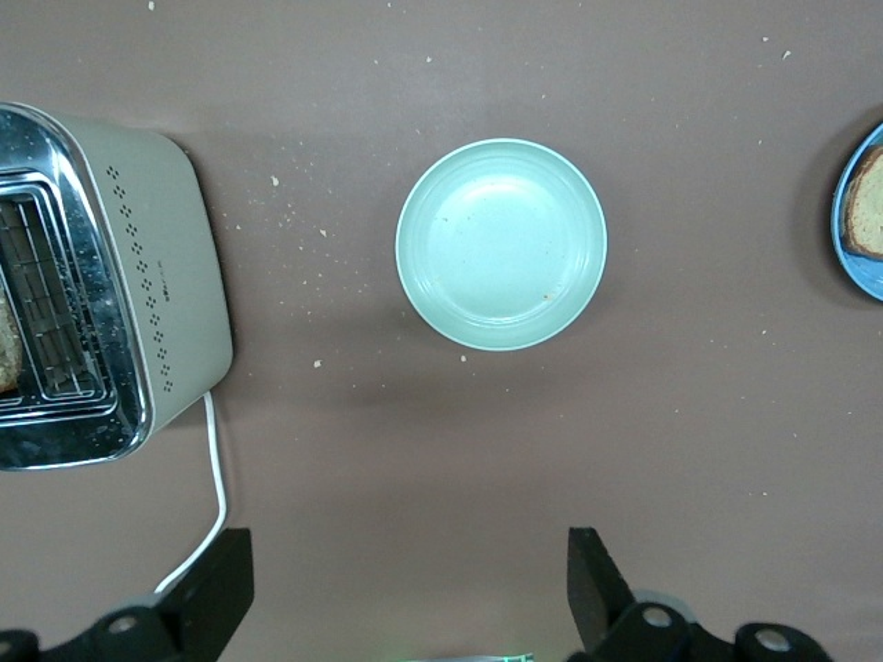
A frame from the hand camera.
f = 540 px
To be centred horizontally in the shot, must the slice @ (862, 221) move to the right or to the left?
Left.
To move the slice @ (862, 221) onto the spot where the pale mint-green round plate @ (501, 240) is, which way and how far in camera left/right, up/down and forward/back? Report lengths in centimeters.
33.7 cm to the left, 1.5 cm down, 2.3 cm forward.
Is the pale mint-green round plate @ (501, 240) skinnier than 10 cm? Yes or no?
No.
